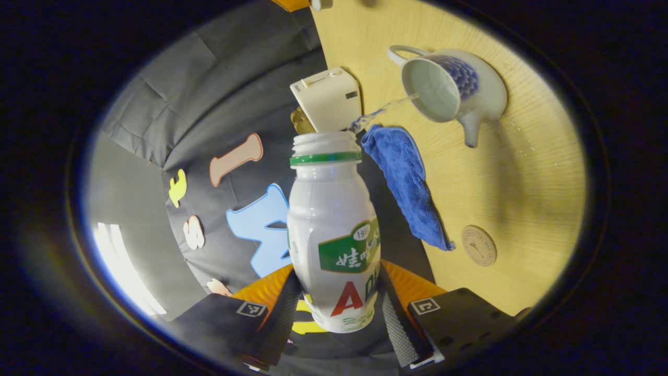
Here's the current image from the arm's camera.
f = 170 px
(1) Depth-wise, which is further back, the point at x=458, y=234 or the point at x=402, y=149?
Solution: the point at x=402, y=149
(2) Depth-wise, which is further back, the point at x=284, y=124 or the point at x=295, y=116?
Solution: the point at x=284, y=124
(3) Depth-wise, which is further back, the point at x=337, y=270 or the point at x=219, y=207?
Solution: the point at x=219, y=207
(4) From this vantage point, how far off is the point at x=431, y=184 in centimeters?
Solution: 27.0 centimetres
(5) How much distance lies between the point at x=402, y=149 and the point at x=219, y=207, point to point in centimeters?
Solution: 63.3 centimetres
